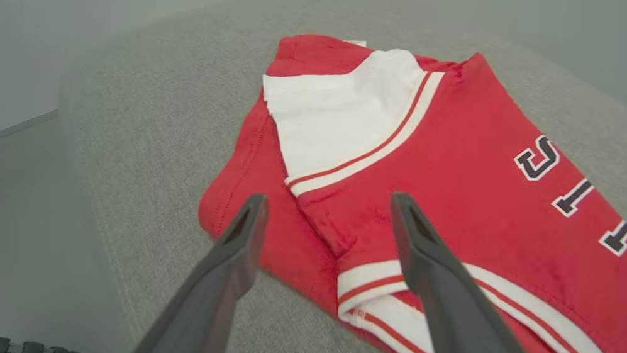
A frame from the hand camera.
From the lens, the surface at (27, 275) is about 513 millimetres away.
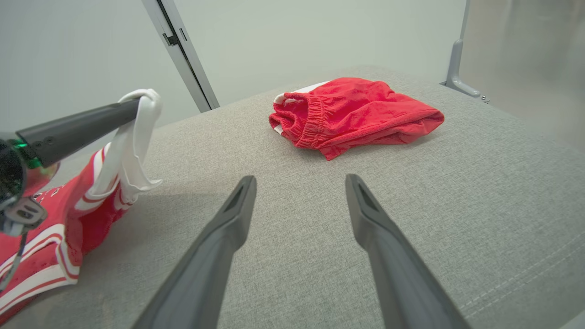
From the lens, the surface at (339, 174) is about 241 millimetres away.
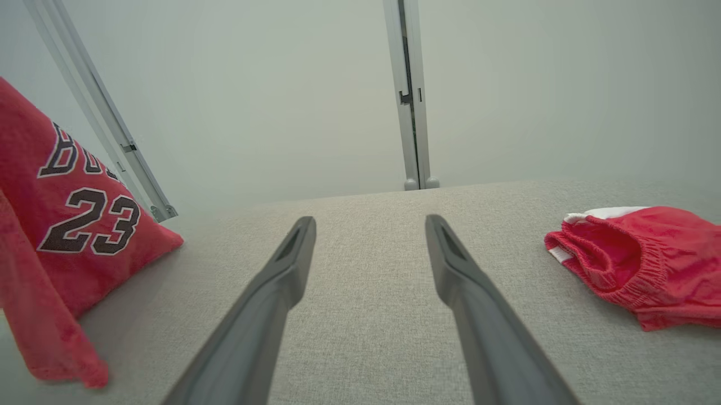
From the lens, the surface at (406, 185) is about 881 millimetres away.
